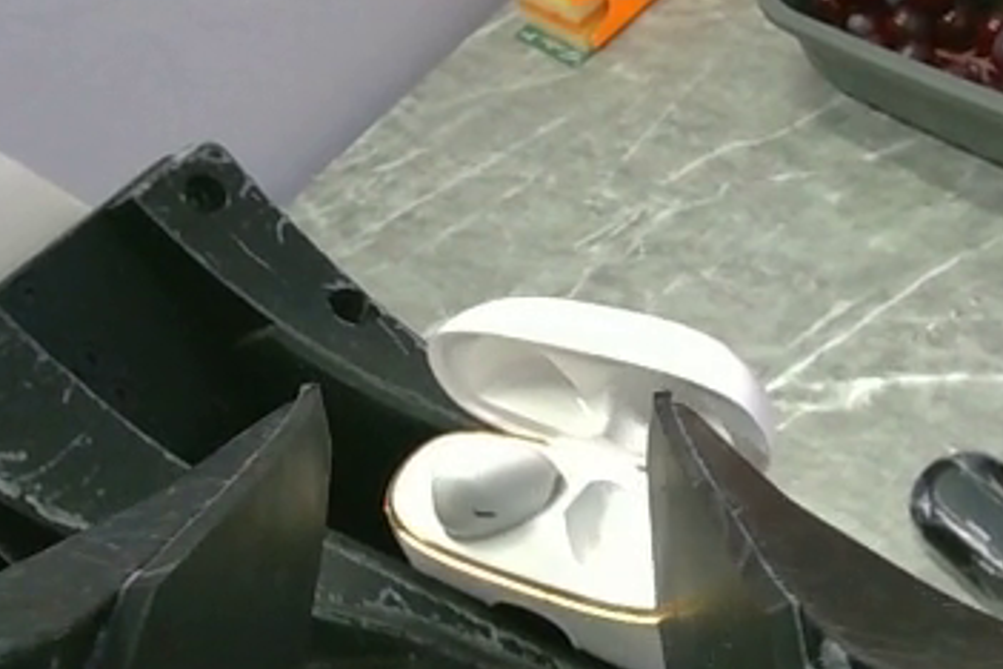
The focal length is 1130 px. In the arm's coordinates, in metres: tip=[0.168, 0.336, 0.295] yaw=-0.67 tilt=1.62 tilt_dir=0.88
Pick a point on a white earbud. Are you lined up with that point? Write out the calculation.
White earbud: pixel (507, 481)
Going straight down, the gripper lands at: (525, 477)
Error right in the image ≈ -0.004 m
Error up in the image ≈ 0.000 m
Image right, in the arm's axes = (cos(yaw), sin(yaw)) = (cos(-0.67), sin(-0.67)) = (0.784, -0.621)
Image up, in the arm's axes = (-sin(yaw), cos(yaw)) = (0.621, 0.784)
Move = error right · image right + error up · image up = -0.004 · (0.784, -0.621) + 0.000 · (0.621, 0.784) = (-0.003, 0.002) m
Goal = tip + move = (0.168, 0.336) + (-0.003, 0.002) = (0.165, 0.338) m
Distance to move = √((-0.003)² + 0.002²) = 0.004 m
Lined up (within 0.02 m)? 0.004 < 0.02, so yes
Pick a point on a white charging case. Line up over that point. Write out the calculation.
White charging case: pixel (555, 370)
Going straight down, the gripper lands at: (525, 477)
Error right in the image ≈ 0.005 m
Error up in the image ≈ 0.016 m
Image right, in the arm's axes = (cos(yaw), sin(yaw)) = (cos(-0.67), sin(-0.67)) = (0.784, -0.621)
Image up, in the arm's axes = (-sin(yaw), cos(yaw)) = (0.621, 0.784)
Move = error right · image right + error up · image up = 0.005 · (0.784, -0.621) + 0.016 · (0.621, 0.784) = (0.014, 0.009) m
Goal = tip + move = (0.168, 0.336) + (0.014, 0.009) = (0.182, 0.345) m
Distance to move = √(0.014² + 0.009²) = 0.017 m
Lined up before the move (within 0.02 m)? 0.017 < 0.02, so yes
